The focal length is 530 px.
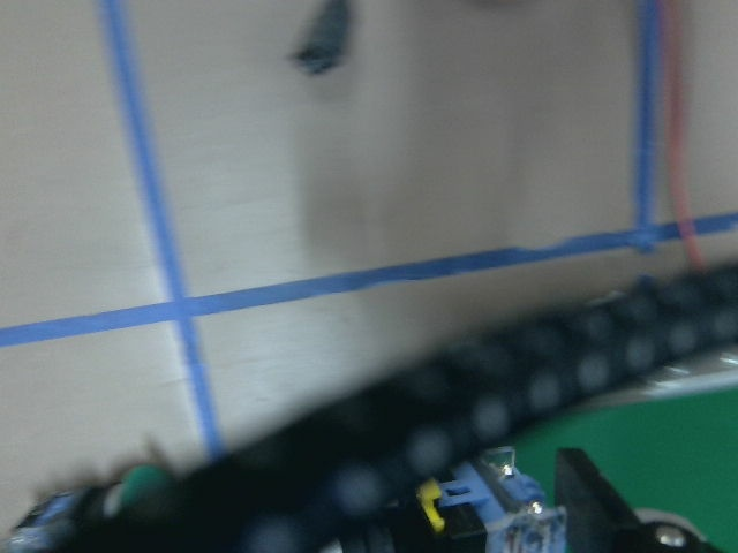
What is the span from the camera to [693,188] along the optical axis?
0.275 metres

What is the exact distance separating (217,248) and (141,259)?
0.122 feet

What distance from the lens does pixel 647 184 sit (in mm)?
273

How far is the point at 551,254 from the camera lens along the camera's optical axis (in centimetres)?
27.7

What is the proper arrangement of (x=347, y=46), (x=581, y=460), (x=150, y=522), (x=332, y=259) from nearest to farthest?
1. (x=581, y=460)
2. (x=150, y=522)
3. (x=347, y=46)
4. (x=332, y=259)

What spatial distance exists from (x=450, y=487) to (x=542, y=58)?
8.17 inches

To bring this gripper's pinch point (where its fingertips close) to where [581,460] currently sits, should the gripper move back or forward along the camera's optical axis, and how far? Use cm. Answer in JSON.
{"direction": "back", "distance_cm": 3.7}

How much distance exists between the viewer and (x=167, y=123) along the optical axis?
24.6 centimetres

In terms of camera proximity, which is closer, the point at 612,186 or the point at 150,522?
the point at 150,522

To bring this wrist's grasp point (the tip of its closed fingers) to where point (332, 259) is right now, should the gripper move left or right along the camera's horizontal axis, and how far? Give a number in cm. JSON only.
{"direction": "left", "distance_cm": 3.2}

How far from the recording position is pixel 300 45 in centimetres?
24.1

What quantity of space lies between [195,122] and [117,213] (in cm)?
5.8

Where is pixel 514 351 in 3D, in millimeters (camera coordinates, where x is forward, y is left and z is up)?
(207, -55, -28)

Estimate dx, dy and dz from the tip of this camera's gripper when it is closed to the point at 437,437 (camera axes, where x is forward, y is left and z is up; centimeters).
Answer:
(1.2, -0.9, 0.6)

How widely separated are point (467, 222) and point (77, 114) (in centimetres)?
18.9

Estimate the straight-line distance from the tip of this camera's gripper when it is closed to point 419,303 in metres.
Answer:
0.125

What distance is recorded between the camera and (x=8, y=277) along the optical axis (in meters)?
0.259

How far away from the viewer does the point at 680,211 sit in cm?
27.8

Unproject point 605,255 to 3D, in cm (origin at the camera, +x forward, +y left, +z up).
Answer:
(28.1, -12.3, 1.2)

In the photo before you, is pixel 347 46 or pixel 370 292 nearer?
pixel 347 46

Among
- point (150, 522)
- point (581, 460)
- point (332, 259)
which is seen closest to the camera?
point (581, 460)

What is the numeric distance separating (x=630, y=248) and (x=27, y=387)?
0.322 meters

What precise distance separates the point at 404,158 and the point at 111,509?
0.742ft

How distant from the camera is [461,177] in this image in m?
0.263

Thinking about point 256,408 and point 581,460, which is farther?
point 256,408

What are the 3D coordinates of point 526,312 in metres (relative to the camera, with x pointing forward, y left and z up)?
(0.283, -0.082, -0.018)

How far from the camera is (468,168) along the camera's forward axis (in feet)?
0.861
